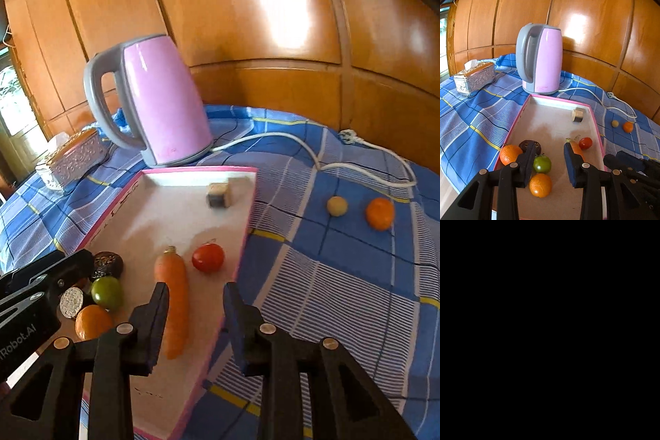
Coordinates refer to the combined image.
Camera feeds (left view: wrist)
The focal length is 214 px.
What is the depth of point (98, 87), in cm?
23.5
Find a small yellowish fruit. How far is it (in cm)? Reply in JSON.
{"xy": [336, 205], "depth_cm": 21.3}
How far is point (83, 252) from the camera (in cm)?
13.8
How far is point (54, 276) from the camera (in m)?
0.106
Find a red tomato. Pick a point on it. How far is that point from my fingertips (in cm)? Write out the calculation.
Where the fingertips would meet: pixel (197, 289), depth ≈ 12.9 cm
Red tomato: pixel (207, 258), depth ≈ 19.3 cm
Forward = object depth − fingertip depth = 19.3 − 12.9 = 6.4 cm
Right of the fingertips ≈ 1.0 cm
Down from the fingertips ≈ -1.1 cm
Total distance = √(forward² + right² + down²) = √(6.4² + 1.0² + (-1.1)²) = 6.6 cm
